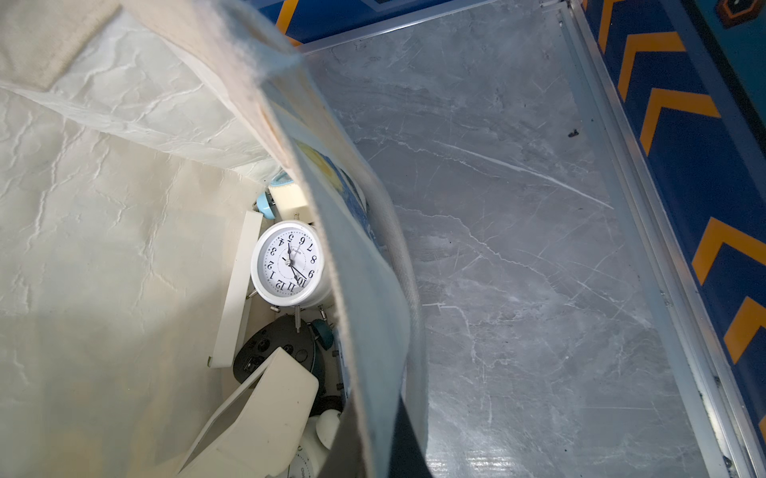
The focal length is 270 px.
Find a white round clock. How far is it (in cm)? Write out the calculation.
Position in the image: (291, 281)
Endpoints: (278, 222), (296, 305)
Size in the image = √((296 - 278)² + (305 - 222)²) = 85 px
True size ≈ 8.3 cm
Depth = focal length × true size / size in the image = 270 × 8.3 / 85 = 26.4 cm
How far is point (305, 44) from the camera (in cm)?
47.1
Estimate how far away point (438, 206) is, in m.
0.362
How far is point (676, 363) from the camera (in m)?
0.284
